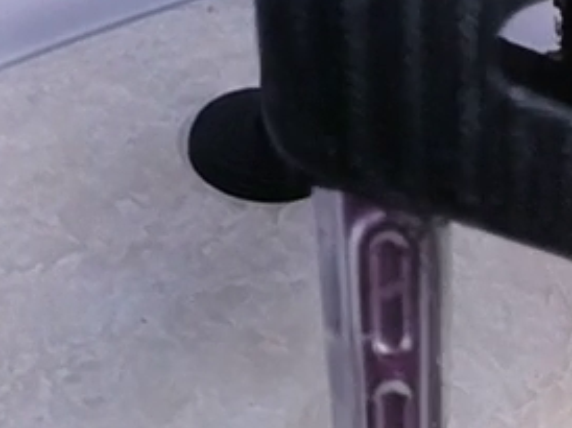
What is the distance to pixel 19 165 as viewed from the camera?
495 millimetres

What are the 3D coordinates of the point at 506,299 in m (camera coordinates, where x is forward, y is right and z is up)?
(0.440, 0.136, -0.053)

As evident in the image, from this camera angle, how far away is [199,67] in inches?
23.46

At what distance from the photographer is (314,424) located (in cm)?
37.0

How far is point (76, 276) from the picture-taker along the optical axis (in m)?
0.429

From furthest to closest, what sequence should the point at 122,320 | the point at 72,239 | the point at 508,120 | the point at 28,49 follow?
the point at 28,49
the point at 72,239
the point at 122,320
the point at 508,120

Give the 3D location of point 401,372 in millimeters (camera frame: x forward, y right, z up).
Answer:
(62, 10, -14)

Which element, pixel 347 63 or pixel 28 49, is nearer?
pixel 347 63

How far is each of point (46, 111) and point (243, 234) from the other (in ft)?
0.637

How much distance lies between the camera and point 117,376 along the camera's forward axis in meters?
0.383

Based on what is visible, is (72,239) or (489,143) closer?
(489,143)

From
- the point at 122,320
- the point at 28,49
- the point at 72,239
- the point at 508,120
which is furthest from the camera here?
the point at 28,49

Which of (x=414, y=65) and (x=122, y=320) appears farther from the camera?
(x=122, y=320)

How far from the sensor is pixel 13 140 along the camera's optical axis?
1.687 feet

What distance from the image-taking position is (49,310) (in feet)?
1.346

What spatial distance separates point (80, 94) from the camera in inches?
21.99

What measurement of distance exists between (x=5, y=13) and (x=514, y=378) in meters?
0.489

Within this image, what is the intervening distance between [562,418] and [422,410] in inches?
14.15

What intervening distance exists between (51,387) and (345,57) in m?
0.366

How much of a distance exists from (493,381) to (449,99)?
37.9 cm

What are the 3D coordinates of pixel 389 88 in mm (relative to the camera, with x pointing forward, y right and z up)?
(47, 7, 8)

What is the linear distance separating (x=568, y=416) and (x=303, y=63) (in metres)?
0.387

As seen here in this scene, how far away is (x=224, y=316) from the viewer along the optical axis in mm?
417
